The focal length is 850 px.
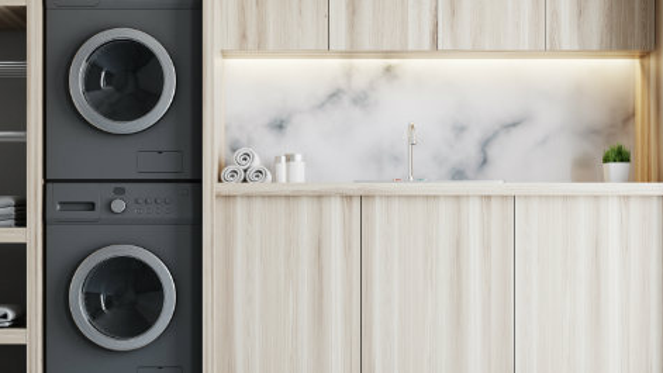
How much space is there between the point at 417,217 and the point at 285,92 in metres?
0.87

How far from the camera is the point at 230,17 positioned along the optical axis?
10.5 ft

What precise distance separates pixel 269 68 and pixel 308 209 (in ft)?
2.58

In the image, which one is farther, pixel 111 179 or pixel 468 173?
pixel 468 173

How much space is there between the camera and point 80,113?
2.97 m

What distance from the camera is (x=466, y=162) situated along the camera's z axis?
3.55 metres

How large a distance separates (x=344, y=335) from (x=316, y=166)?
799 millimetres

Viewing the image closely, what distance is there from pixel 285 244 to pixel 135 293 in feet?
1.86

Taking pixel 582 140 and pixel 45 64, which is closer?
pixel 45 64

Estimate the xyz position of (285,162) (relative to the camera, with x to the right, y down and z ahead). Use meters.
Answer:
(-0.18, -0.10, 3.37)

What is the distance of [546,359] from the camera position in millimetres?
3051

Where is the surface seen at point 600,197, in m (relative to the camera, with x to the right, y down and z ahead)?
(0.96, 0.04, 3.05)

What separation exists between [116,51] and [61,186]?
523 millimetres

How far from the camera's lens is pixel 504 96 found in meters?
3.55

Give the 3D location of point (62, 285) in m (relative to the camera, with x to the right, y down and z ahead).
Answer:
(-0.96, 0.35, 3.01)

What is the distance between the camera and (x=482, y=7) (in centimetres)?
321

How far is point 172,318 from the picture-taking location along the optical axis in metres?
3.01

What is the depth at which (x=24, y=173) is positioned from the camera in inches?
137

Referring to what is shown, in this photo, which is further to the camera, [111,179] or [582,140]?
[582,140]

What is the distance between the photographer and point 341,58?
352cm

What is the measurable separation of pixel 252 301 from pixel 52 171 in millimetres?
856
